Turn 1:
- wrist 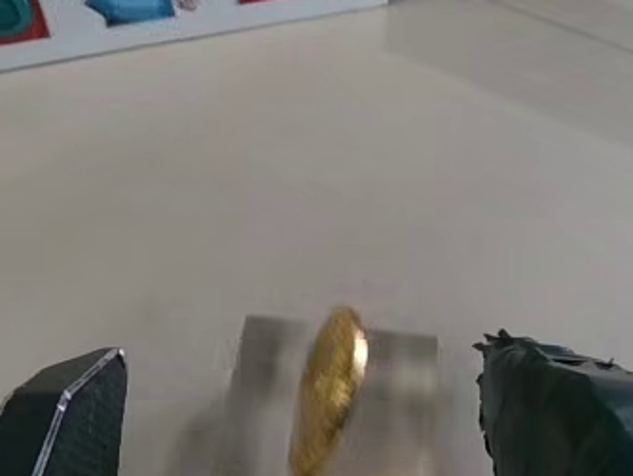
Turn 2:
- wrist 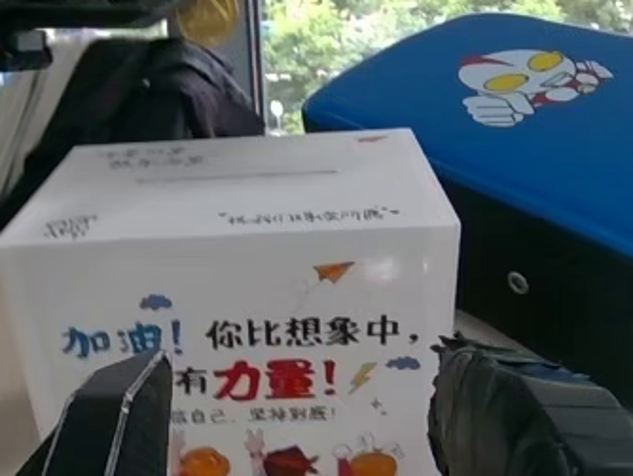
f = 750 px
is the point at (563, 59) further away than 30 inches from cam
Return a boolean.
False
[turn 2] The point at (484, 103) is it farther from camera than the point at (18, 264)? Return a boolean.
True
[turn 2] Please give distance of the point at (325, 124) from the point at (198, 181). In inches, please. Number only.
7.9
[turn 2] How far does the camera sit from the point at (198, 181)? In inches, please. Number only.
12.4
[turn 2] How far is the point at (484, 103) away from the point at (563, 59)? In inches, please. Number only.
2.3
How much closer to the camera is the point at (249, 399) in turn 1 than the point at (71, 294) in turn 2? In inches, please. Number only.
6.4
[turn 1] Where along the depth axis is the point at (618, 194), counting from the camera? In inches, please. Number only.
6.3
